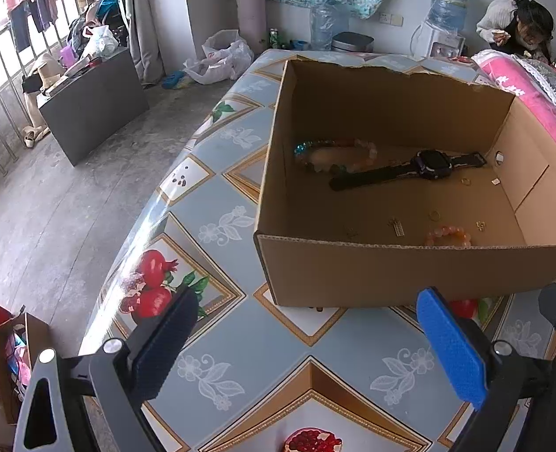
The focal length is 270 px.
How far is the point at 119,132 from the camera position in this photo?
3.985 feet

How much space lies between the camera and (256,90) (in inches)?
16.45

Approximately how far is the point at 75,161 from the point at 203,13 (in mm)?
1134

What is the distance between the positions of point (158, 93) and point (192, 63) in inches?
11.06

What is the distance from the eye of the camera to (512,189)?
0.24 meters

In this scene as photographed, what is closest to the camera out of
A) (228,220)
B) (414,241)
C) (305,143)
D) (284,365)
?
(284,365)

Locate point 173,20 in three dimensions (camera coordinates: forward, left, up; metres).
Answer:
(1.181, 0.660, 1.202)

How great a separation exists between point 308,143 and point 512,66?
685 mm

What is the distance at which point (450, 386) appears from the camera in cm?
16.1

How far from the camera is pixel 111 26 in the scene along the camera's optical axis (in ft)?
3.61

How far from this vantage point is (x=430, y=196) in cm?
26.7

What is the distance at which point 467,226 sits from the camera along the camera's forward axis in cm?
24.1

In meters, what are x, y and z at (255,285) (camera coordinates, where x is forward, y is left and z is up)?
(0.232, 0.020, -0.052)

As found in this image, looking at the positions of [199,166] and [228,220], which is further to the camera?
[199,166]

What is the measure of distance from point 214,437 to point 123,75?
1465 mm

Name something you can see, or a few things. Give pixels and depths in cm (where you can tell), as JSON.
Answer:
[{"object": "black watch", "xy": [410, 169], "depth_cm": 28.3}, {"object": "open cardboard box", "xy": [393, 272], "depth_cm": 14.5}, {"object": "orange bead bracelet", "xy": [449, 232]}, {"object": "multicoloured bead bracelet", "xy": [335, 155]}]

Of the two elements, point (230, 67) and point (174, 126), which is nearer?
point (174, 126)

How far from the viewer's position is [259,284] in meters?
0.23
